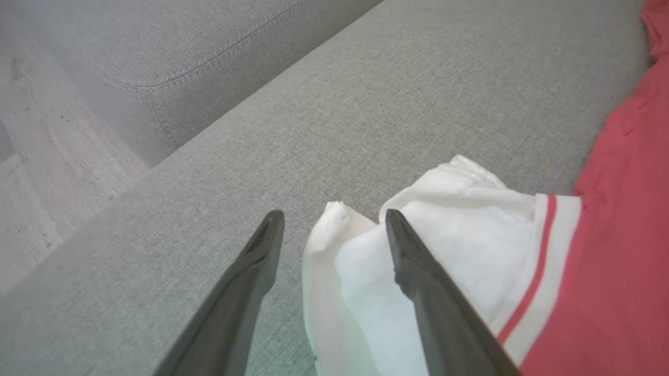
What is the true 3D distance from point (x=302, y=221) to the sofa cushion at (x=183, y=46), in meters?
about 0.237 m
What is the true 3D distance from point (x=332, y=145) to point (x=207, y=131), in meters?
about 0.104 m
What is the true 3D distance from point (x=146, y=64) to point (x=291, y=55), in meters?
about 0.152 m
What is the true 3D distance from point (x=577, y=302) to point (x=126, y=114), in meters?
about 0.386 m
